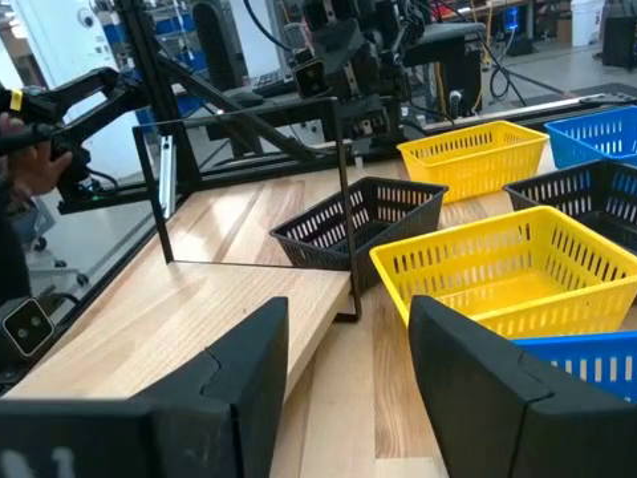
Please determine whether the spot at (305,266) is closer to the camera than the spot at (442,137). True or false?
True.
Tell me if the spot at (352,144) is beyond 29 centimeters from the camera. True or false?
True.
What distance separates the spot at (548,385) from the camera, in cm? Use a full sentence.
The range from the camera to the spot at (548,385) is 6.3 centimeters.
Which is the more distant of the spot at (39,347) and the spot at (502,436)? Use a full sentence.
Of the spot at (39,347) and the spot at (502,436), the one farther from the camera is the spot at (39,347).
